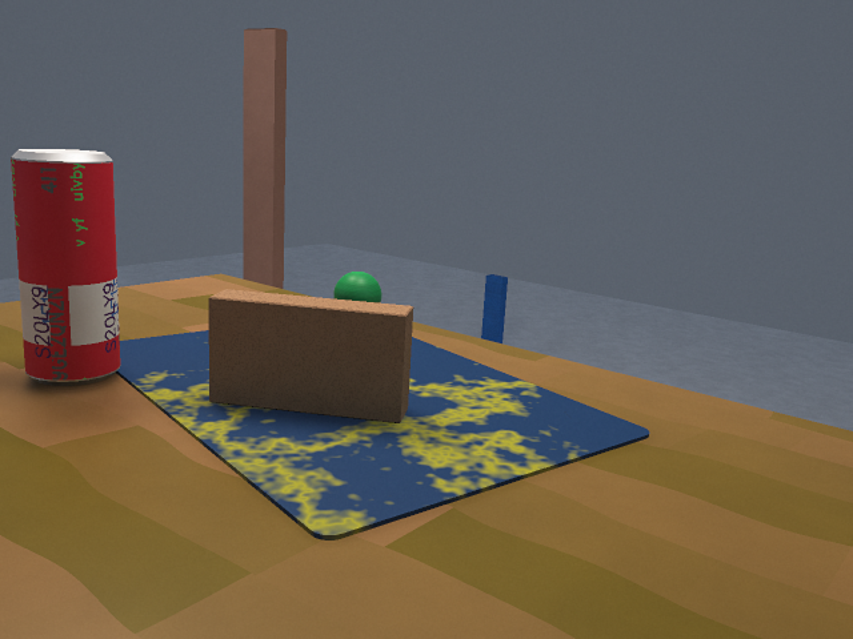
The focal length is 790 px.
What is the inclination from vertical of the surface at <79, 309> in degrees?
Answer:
Roughly 0 degrees.
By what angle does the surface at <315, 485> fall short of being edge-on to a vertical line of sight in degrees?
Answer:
Roughly 90 degrees.
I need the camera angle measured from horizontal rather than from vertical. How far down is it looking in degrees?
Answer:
Roughly 14 degrees.
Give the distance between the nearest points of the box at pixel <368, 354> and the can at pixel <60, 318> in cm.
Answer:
Roughly 7 centimeters.
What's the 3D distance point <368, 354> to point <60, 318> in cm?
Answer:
Roughly 18 centimeters.
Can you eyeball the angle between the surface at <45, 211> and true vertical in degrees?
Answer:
Roughly 0 degrees.
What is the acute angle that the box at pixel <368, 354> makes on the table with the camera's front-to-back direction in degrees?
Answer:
Roughly 82 degrees.
